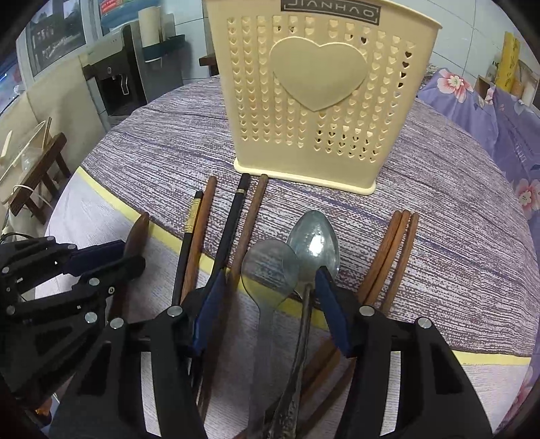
The scene depth at the holder at (314, 101) is 11 centimeters.
The Euclidean distance from the spot at (215, 213) to the holder at (314, 101) measures 11 centimeters.
Between the spot at (212, 341) and the spot at (144, 273), the one that comes first in depth is the spot at (212, 341).
Seen from the camera, of the spot at (215, 213) and the spot at (222, 321) the further one is the spot at (215, 213).
The depth of the spot at (315, 232) is 13 centimeters.
The range from the camera to the spot at (144, 332) is 6 centimeters.
Along the camera's viewing axis, the spot at (348, 116) is 12 centimeters out.
